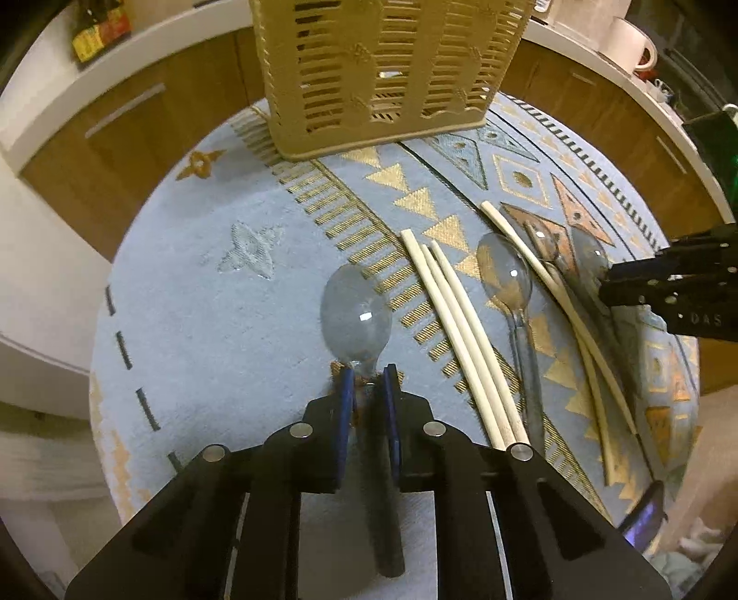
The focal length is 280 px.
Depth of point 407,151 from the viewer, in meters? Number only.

0.187

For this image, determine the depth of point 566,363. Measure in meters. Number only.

0.143

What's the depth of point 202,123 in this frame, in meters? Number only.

0.303

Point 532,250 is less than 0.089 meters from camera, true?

No.

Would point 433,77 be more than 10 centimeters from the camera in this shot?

Yes.

